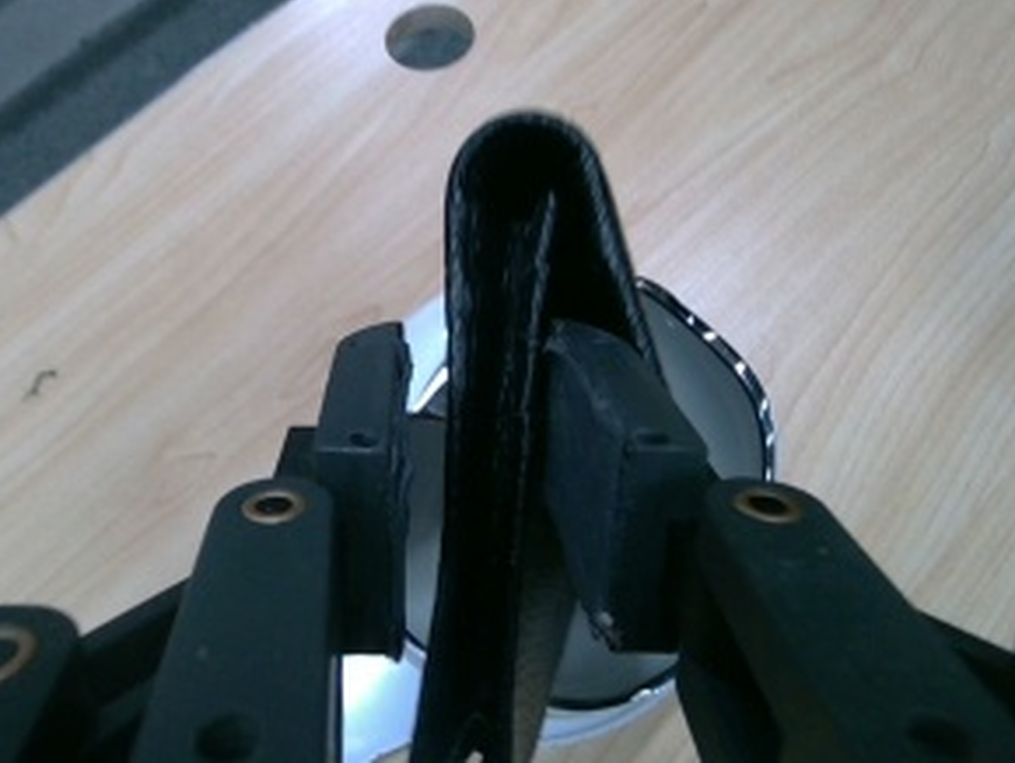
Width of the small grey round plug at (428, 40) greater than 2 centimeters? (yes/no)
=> yes
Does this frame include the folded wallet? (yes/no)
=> yes
